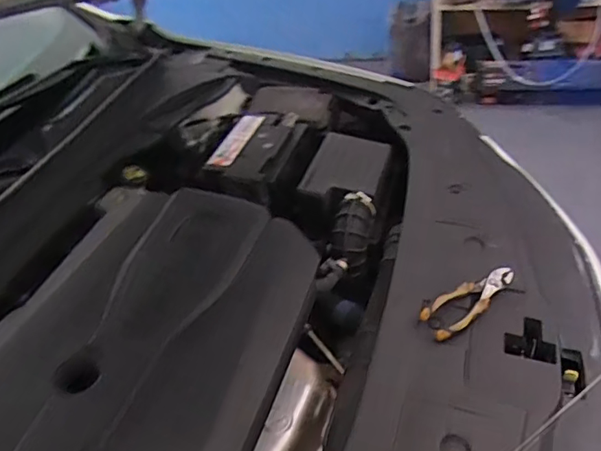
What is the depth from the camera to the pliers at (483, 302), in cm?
84.0
